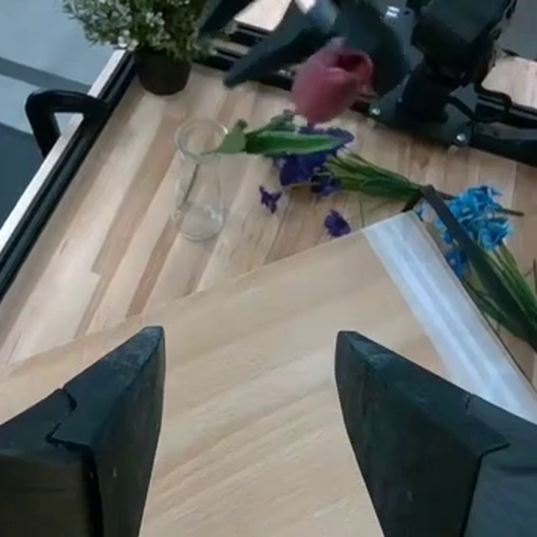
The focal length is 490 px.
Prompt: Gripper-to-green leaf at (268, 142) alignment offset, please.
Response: 2.9cm to the right, 2.1cm up

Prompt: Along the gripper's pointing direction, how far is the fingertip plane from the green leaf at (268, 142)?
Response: about 27.3cm

